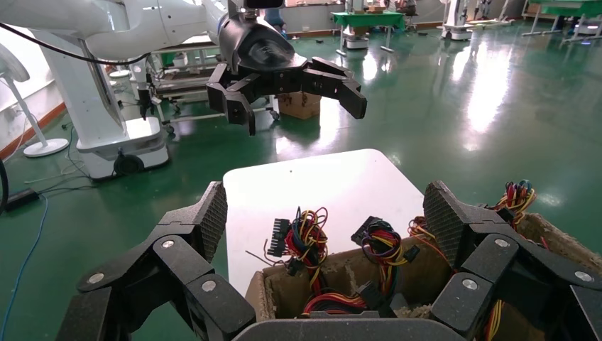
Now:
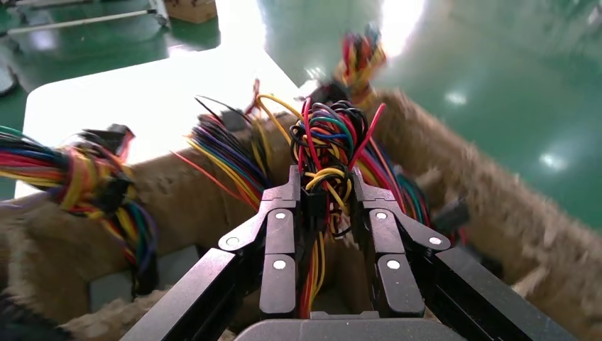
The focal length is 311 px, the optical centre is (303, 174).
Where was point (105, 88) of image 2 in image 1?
[270, 174]
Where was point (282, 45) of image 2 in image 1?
[374, 140]
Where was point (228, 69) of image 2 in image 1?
[359, 167]
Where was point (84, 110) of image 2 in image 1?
[259, 189]
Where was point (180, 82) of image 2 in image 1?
[324, 174]
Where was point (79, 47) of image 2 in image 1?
[211, 133]
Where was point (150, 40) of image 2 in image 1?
[265, 130]
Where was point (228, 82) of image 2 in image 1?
[360, 176]
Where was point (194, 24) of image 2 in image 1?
[300, 119]
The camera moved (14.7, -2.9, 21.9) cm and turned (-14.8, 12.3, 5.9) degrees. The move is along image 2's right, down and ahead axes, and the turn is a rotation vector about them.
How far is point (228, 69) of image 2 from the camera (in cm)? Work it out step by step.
In image 1: (359, 167)
Lens distortion: small
Without the rotation = (359, 167) rotated by (14.8, -12.3, -5.9) degrees = (287, 82)
Disparity in x = 287 - 228 = 59 px
Pixels from centre = 287 - 303 = -16 px
Depth = (focal length * move right - pixels from centre * move ahead) / disparity = (311 * 14.7 - (-16) * 21.9) / 59 = (4571.7 - (-350.4)) / 59 = 4922.1 / 59 = 83.4 cm
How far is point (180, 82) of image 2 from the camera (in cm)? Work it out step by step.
In image 1: (324, 174)
Lens distortion: small
Without the rotation = (324, 174) rotated by (14.8, -12.3, -5.9) degrees = (252, 93)
Disparity in x = 252 - 180 = 72 px
Pixels from centre = 252 - 303 = -51 px
Depth = (focal length * move right - pixels from centre * move ahead) / disparity = (311 * 14.7 - (-51) * 21.9) / 72 = (4571.7 - (-1116.9)) / 72 = 5688.6 / 72 = 79.0 cm
